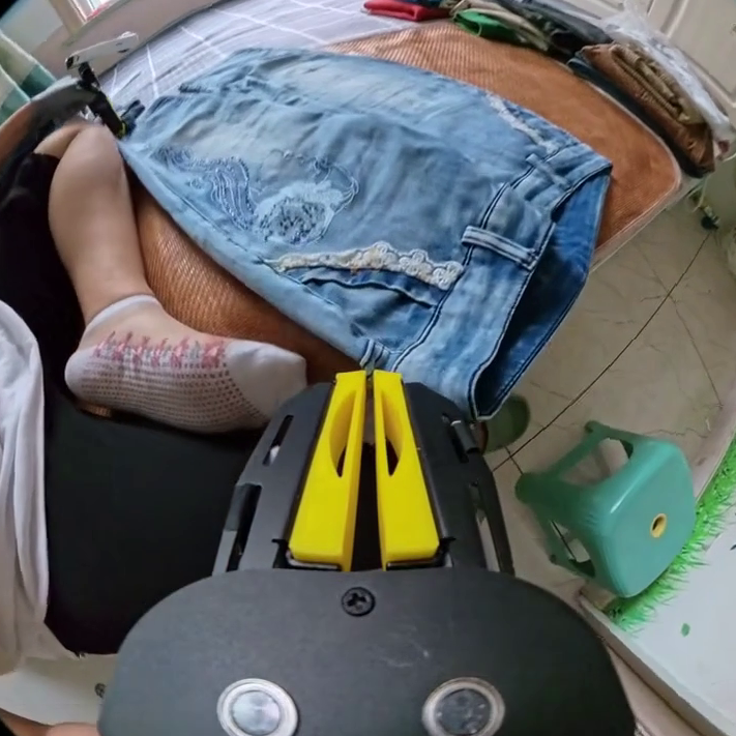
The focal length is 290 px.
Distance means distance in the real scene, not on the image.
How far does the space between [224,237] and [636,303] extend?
108.9 cm

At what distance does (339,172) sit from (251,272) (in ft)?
0.477

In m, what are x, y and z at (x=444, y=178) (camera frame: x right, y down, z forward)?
(0.072, -0.185, 0.243)

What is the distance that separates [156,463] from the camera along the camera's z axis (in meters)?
0.177

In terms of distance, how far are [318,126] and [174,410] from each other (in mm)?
342

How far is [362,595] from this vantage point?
1.76 inches

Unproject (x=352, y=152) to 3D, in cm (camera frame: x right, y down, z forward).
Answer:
(-1.9, -23.4, 26.7)

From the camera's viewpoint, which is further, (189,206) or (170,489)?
(189,206)

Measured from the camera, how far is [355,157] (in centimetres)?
26.6

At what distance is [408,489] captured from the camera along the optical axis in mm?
71

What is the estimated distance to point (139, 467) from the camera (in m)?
0.169

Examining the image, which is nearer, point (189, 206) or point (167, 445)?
point (167, 445)

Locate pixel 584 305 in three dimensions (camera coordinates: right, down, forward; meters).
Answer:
(0.628, -0.188, 0.695)

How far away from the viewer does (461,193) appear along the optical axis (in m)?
0.237

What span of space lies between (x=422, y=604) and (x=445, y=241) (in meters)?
0.251

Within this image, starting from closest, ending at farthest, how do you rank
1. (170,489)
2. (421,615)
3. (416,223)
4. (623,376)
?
(421,615), (170,489), (416,223), (623,376)

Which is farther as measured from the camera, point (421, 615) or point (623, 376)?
point (623, 376)

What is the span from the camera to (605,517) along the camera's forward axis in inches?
13.78

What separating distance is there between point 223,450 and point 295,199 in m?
0.242

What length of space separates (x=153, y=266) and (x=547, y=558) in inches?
41.04

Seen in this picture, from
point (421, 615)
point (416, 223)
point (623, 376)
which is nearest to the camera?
point (421, 615)

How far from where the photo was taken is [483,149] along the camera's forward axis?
0.817 feet

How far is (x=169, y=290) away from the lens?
25.3cm
